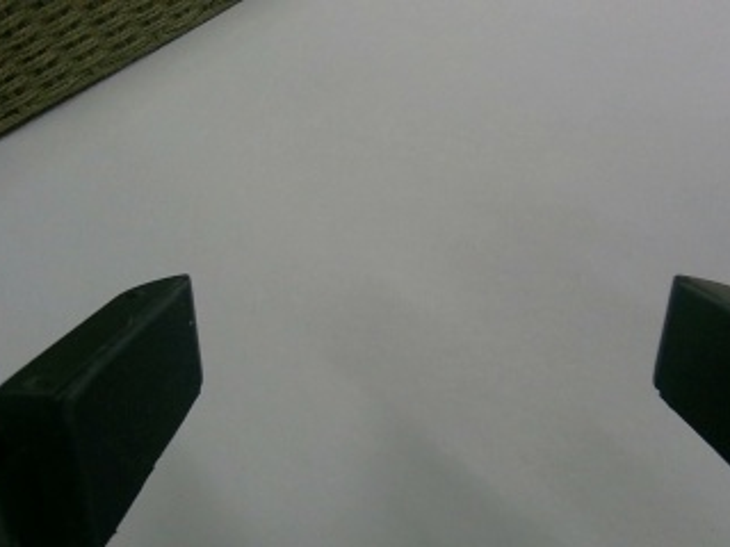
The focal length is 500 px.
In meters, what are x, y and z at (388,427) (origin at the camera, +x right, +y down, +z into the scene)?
(0.010, 0.061, 0.195)

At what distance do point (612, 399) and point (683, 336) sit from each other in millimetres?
111

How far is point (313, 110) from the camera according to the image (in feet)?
1.024

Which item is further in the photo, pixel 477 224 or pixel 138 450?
pixel 477 224

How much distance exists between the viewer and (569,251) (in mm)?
224

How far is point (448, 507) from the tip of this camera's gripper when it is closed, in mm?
102

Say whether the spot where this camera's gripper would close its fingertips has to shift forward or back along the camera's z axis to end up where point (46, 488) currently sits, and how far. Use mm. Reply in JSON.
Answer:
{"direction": "back", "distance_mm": 52}

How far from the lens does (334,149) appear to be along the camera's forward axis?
290mm

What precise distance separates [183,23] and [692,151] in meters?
0.363

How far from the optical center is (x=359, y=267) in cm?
24.0

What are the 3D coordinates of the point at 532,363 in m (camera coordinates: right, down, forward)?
(0.068, 0.037, 0.199)

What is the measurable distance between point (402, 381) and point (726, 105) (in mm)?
226

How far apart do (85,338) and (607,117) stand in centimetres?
27.6

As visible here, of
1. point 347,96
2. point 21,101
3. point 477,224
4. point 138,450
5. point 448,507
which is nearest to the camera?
point 138,450

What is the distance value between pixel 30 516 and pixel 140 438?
0.051 feet

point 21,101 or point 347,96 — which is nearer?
point 347,96

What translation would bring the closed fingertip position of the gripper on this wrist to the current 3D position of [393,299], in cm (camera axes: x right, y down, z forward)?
(0.1, 0.6, 11.5)

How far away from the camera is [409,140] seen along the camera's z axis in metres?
0.282

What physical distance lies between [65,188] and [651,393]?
0.337 meters

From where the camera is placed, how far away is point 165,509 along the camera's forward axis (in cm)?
19.4

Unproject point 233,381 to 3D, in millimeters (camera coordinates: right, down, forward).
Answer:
(-57, 48, 219)

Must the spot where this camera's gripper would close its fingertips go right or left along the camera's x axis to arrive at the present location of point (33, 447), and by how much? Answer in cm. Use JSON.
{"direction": "left", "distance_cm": 5.1}

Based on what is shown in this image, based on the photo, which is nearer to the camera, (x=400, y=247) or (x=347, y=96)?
(x=400, y=247)

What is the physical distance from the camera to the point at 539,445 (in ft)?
0.595

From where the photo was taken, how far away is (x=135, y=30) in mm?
370

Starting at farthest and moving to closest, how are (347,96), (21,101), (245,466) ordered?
(21,101) > (347,96) > (245,466)

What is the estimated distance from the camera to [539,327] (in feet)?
0.678
